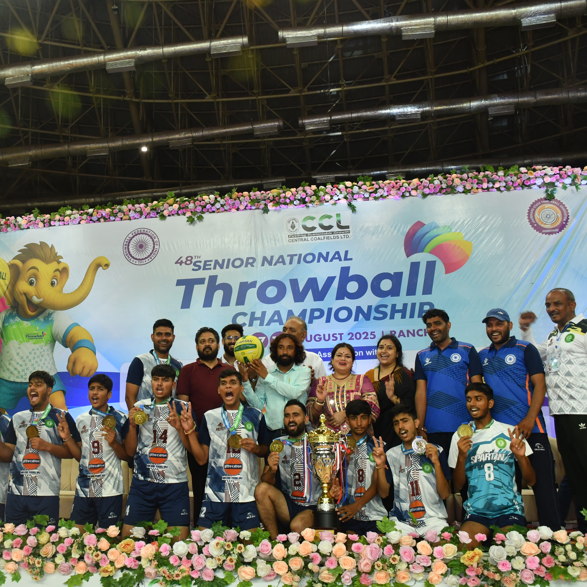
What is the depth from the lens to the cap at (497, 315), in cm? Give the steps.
Edges: (482, 321), (510, 319)
True span across the line of sight ≈ 20.8 cm
Span in pixels = sqrt((510 - 482)^2 + (321 - 319)^2) = 28 px
Focal length ≈ 660 px
Depth = focal length * true span / span in pixels = 660 * 20.8 / 28 = 490.3 cm
